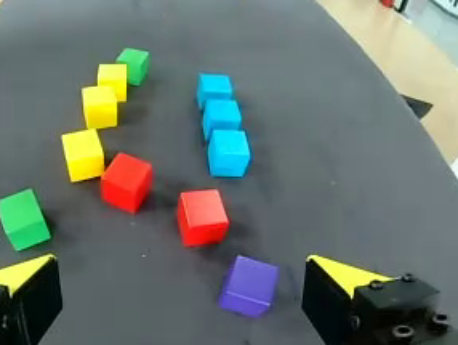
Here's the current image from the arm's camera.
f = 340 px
1. Pushing the yellow cube at (82, 146) rightward: does that bring it nearer the image centre?
yes
2. If this photo were mirrored left-to-right, would the purple cube at (250, 286) then appear to the left of the yellow cube at (82, 146)?
yes
3. With y growing downward, would a filter keeping objects whose y is greater than the y of the red cube at (204, 222) keep the yellow cube at (82, 146)?
no
4. If you slide a sheet of paper down over the printed photo from its top edge, which of the red cube at (204, 222) or the yellow cube at (82, 146) gets hidden first?
the yellow cube
5. From the camera's view, a person staring at the purple cube at (250, 286) hears 'look at the green cube at (21, 217)'. Which way do they turn, right or left?
left
